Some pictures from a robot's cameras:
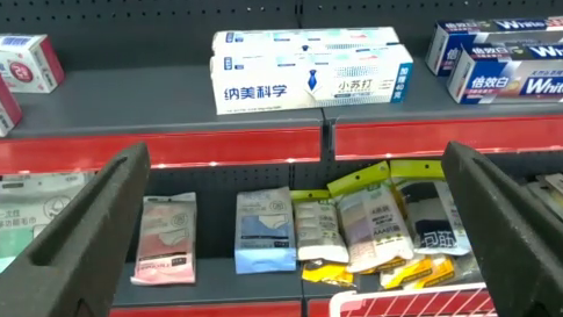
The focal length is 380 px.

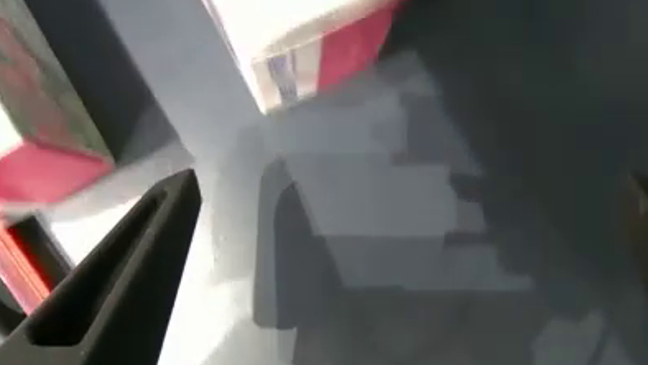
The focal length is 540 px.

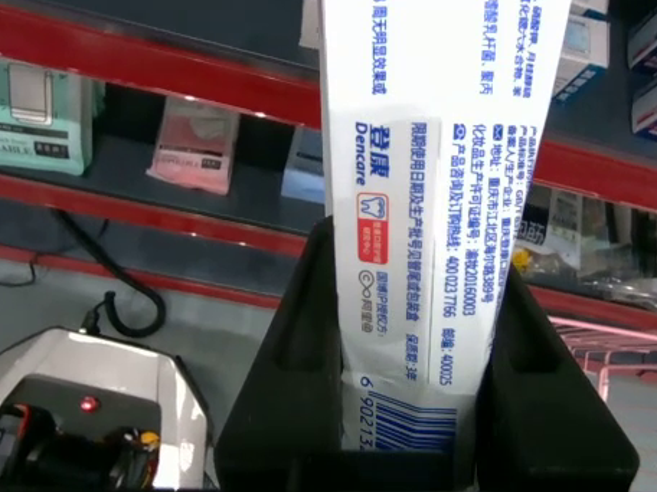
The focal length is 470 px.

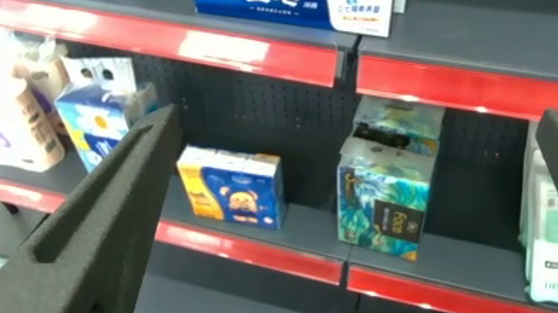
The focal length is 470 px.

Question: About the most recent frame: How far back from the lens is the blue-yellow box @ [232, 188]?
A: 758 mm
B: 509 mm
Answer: A

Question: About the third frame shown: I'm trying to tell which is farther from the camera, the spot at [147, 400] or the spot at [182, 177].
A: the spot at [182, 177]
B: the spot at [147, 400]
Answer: B

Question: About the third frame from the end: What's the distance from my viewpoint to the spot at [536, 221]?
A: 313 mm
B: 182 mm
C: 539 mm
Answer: B

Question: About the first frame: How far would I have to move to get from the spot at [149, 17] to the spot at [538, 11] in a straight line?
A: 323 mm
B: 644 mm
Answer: B

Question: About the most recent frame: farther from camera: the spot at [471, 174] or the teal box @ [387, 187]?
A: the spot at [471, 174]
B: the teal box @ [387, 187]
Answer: A

